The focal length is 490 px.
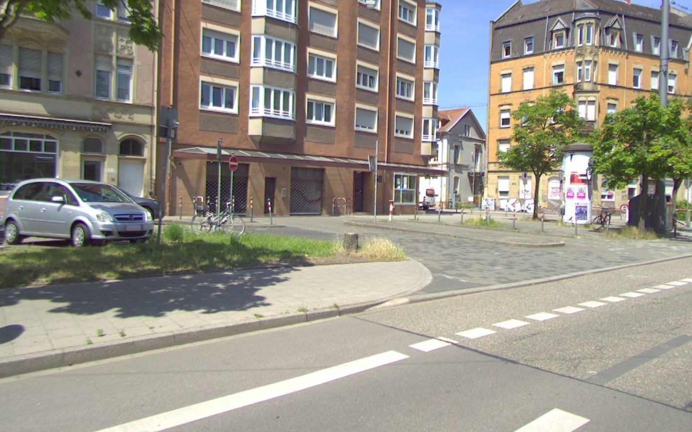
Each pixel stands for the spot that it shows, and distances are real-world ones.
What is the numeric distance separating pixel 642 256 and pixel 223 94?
2085 cm

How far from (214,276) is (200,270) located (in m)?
0.59

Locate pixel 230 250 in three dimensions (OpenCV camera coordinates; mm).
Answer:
(-2472, 701, 10552)

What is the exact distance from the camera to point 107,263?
8790mm

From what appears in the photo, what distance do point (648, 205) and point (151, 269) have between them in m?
19.5

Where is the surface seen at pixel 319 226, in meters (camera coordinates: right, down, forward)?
(-1.14, 0.40, 21.11)

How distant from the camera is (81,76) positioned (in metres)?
22.1

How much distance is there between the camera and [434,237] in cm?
1694

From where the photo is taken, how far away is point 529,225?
78.4 feet

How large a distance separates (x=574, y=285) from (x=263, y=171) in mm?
21170

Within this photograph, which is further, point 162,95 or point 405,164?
point 405,164

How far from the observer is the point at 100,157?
75.0 feet

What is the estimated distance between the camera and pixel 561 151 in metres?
27.2

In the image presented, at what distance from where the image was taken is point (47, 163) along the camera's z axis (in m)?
26.3

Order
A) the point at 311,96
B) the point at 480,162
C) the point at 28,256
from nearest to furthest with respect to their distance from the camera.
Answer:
the point at 28,256
the point at 311,96
the point at 480,162

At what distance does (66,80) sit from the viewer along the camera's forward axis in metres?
21.8

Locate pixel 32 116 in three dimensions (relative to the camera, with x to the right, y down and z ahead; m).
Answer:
(-13.38, -4.11, 21.03)

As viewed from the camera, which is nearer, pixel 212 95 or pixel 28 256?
pixel 28 256

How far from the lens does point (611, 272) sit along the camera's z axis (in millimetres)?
10572

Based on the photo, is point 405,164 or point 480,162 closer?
point 405,164

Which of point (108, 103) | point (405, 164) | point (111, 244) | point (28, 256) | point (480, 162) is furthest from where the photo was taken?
point (480, 162)

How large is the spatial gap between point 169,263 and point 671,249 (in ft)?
49.6

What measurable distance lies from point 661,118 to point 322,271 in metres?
17.6
